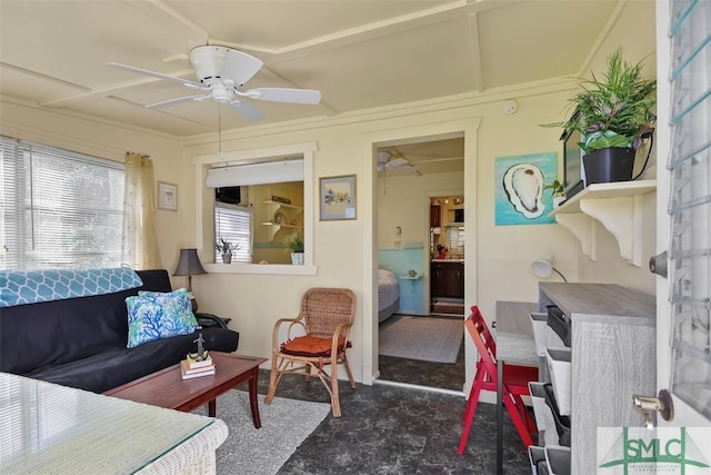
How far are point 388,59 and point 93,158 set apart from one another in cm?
273

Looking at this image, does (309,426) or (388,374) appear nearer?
(309,426)

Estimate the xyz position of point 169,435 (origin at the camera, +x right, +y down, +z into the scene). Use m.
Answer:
(-0.33, 0.35, 0.61)

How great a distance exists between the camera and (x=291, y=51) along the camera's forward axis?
6.67 feet

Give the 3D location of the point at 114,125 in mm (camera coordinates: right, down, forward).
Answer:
(-2260, -1054, 3180)

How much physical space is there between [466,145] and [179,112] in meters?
2.53

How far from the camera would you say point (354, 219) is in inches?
123

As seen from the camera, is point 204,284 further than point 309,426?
Yes

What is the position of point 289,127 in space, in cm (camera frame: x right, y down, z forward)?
(-66, -109, 335)

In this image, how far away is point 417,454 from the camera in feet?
6.62

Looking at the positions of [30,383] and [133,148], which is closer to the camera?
[30,383]

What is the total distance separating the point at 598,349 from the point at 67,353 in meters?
3.07

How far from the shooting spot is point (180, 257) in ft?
11.5

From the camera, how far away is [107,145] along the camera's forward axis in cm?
313

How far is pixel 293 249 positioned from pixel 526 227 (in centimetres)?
227

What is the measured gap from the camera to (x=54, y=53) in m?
2.06

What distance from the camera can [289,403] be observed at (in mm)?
2656

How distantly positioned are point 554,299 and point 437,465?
1.27 metres

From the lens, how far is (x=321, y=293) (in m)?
3.14

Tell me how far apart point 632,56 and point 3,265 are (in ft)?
13.3

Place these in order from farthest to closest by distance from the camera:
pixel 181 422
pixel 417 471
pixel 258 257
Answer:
pixel 258 257, pixel 417 471, pixel 181 422

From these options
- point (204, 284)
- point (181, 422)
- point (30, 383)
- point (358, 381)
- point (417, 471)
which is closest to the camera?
point (181, 422)

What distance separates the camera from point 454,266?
6.69 m
